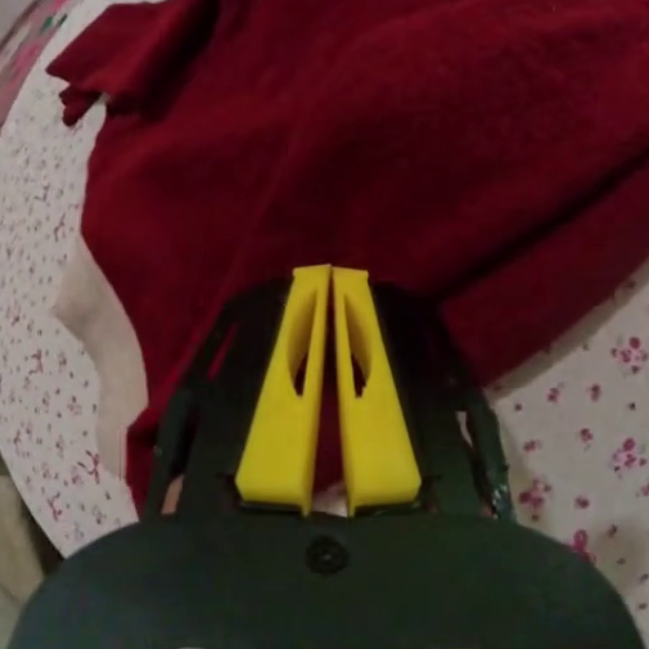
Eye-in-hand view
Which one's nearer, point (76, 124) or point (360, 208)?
That would be point (360, 208).
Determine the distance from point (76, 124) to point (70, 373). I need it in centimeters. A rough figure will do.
I'd say 32 cm.
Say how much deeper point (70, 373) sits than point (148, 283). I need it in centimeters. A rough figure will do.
5 cm behind.
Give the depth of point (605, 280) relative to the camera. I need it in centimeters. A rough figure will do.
It's about 14 cm away.
